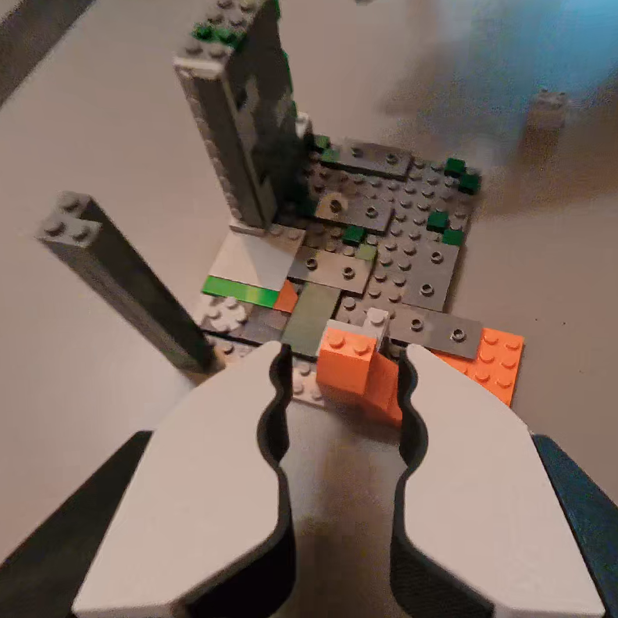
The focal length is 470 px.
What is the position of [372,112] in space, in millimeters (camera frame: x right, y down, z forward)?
(35, -95, 253)

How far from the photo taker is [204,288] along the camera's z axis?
203mm

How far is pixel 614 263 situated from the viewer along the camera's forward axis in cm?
18.7

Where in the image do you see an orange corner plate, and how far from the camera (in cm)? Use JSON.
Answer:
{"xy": [497, 357], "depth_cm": 17.0}

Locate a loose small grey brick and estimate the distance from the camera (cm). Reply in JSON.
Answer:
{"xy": [546, 115], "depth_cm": 22.8}

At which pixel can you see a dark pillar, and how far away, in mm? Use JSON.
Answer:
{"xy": [129, 284], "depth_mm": 140}

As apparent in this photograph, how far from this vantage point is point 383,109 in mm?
253

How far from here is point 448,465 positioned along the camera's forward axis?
0.262 feet

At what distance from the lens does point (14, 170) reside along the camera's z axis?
263mm

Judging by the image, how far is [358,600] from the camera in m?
0.135

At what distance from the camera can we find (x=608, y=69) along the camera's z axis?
0.248m

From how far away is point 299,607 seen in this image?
0.448 feet

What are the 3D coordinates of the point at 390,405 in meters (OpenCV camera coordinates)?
(0.029, 0.034, 0.153)

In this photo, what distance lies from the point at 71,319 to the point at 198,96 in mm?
107

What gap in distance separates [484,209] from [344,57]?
0.126m
